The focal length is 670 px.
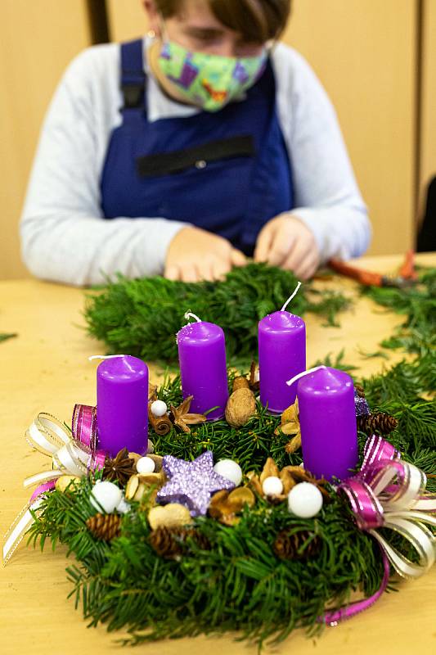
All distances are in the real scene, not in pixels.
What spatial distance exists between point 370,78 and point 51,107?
1127mm

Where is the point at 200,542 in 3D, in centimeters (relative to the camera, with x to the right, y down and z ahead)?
(-1, 13, 41)

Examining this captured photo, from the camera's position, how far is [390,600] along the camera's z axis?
43 cm

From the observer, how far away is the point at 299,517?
423mm

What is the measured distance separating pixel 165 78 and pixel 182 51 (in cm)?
11

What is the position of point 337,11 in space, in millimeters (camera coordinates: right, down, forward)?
(347, -919, 1950)

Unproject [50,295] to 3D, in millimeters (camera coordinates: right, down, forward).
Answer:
(-261, -50, 1044)

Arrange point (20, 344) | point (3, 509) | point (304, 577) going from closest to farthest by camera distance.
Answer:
point (304, 577), point (3, 509), point (20, 344)

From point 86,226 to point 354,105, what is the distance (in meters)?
1.23

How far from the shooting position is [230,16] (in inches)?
40.2

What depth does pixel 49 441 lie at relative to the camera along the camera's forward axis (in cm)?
51

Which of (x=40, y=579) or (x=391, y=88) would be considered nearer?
(x=40, y=579)

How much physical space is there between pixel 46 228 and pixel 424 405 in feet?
2.61

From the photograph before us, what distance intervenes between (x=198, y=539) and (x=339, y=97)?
6.18 feet

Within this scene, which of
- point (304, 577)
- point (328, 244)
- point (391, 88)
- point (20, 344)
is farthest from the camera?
point (391, 88)

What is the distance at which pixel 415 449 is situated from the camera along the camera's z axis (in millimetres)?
538

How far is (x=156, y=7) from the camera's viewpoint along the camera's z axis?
1137 mm

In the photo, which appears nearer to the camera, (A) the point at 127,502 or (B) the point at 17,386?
(A) the point at 127,502

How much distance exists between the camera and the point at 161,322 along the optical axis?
0.78 m

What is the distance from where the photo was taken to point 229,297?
2.67 feet

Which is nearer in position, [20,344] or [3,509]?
[3,509]

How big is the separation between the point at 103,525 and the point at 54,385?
342mm

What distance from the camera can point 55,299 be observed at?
103 centimetres
